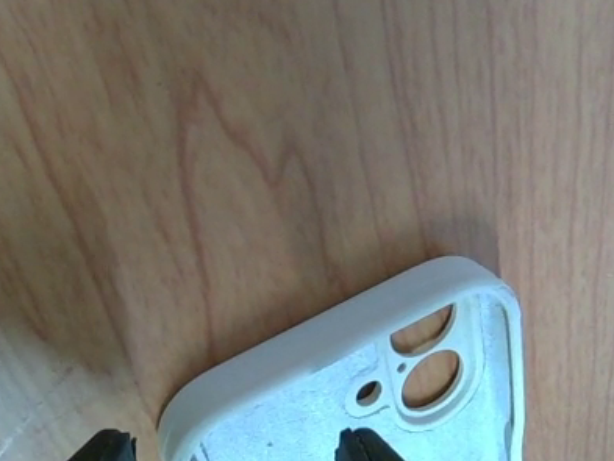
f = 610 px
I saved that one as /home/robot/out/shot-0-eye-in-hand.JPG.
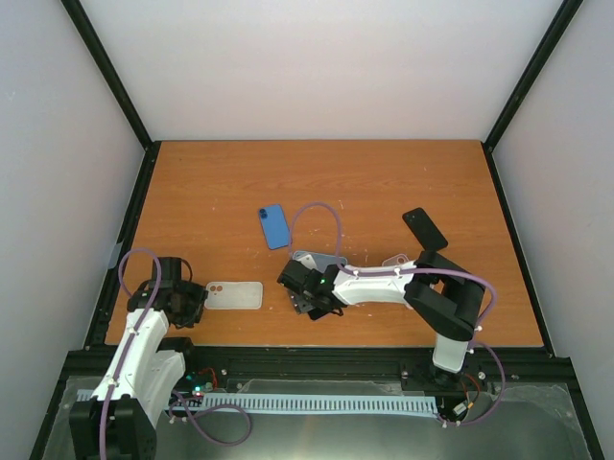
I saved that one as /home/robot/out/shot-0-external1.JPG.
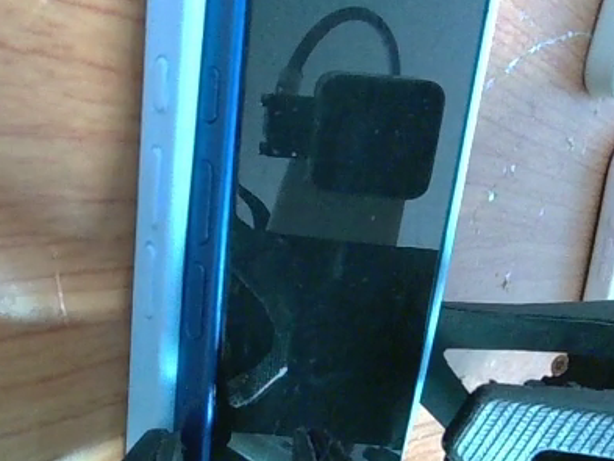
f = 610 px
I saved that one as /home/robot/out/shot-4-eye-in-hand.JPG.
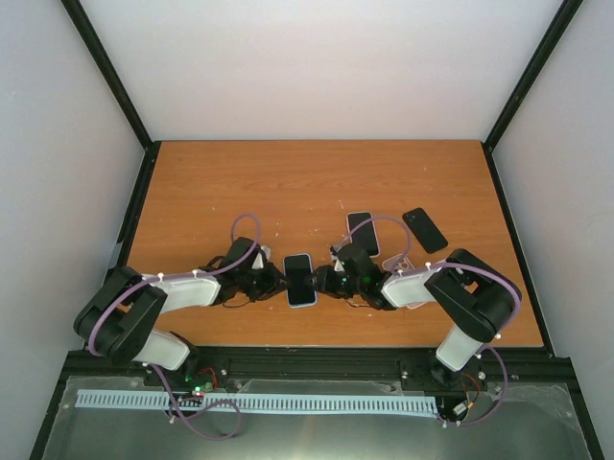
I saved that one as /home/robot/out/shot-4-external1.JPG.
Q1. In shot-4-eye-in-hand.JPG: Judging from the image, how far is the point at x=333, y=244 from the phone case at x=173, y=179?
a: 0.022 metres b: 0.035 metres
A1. b: 0.035 metres

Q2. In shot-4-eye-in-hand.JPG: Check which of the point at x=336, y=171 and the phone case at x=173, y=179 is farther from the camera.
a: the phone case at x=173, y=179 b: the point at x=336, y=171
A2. b: the point at x=336, y=171

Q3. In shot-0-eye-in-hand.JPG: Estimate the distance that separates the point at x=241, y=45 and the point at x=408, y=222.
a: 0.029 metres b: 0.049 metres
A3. b: 0.049 metres

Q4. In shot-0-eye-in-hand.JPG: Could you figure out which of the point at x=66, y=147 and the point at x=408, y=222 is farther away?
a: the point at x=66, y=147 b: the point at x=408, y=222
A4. b: the point at x=408, y=222

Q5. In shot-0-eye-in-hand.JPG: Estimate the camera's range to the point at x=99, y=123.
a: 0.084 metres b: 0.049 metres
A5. a: 0.084 metres

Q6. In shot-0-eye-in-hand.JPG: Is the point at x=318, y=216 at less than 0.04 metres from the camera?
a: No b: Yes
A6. a: No

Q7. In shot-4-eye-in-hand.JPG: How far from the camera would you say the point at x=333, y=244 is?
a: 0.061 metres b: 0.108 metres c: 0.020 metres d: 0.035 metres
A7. b: 0.108 metres

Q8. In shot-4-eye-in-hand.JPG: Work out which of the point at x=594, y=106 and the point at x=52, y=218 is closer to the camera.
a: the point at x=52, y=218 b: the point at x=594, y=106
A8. a: the point at x=52, y=218

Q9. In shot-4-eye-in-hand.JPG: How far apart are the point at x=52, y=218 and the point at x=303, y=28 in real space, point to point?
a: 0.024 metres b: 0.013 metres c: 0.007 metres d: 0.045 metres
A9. d: 0.045 metres

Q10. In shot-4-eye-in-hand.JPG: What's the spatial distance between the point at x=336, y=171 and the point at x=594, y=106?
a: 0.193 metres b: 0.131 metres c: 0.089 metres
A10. a: 0.193 metres

